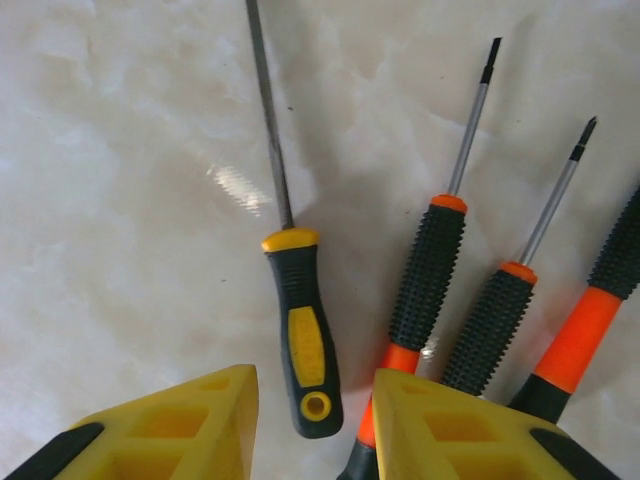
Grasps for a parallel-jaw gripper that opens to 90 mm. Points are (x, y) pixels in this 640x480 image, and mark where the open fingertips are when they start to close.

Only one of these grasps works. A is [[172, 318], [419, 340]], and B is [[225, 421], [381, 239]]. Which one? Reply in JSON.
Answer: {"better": "B", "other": "blocked"}

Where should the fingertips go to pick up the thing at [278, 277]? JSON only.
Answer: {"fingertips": [[242, 337], [368, 317]]}

